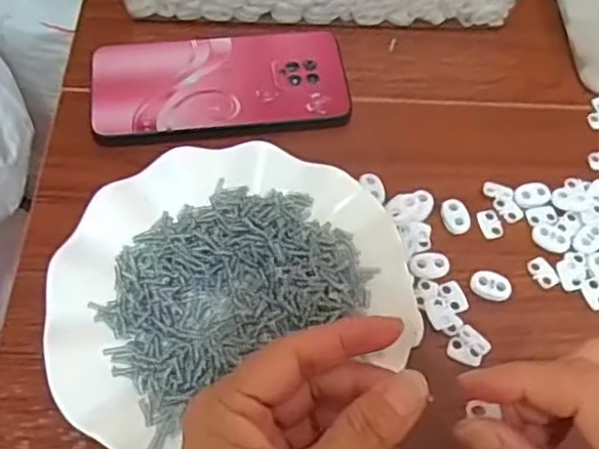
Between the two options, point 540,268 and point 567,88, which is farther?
point 567,88

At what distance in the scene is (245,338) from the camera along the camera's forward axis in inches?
13.44

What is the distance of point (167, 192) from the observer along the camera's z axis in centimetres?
37.9

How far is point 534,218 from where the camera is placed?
0.40 meters

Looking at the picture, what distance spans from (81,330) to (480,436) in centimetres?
20.4

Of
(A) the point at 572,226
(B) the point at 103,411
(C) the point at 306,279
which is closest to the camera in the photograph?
(B) the point at 103,411

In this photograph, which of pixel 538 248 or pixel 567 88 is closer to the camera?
pixel 538 248

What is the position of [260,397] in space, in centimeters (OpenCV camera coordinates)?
(-1.5, 6.6, 24.9)

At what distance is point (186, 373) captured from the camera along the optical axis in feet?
1.08

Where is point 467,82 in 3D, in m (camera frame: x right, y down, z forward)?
(0.117, -0.099, 0.456)

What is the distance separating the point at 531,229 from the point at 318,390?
196 mm

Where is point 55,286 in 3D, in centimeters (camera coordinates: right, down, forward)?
(-12.7, 3.2, 34.2)

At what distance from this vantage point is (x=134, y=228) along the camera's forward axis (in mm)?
369

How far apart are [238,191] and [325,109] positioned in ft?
0.28

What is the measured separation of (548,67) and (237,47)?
218 mm

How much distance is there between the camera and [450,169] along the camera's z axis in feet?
1.38

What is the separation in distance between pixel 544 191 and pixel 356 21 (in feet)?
0.59

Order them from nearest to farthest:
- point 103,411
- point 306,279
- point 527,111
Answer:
point 103,411 → point 306,279 → point 527,111

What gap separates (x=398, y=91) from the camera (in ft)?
1.48

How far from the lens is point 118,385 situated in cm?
32.2

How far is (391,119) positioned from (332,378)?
0.23 m

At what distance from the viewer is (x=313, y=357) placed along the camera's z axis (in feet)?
0.84

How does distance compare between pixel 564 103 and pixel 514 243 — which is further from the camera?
pixel 564 103
